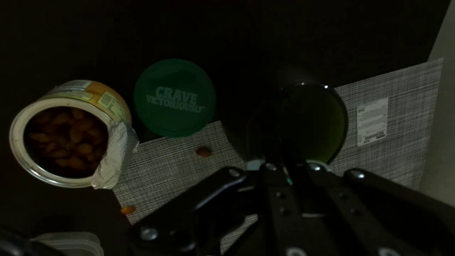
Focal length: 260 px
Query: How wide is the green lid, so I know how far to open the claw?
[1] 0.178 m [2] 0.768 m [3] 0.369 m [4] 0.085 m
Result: [4]
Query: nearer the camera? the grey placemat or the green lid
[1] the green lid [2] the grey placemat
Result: [1]
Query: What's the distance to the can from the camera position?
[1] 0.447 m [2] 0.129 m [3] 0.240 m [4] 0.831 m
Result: [3]
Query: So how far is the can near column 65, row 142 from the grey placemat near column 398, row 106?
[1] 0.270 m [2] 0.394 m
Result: [2]
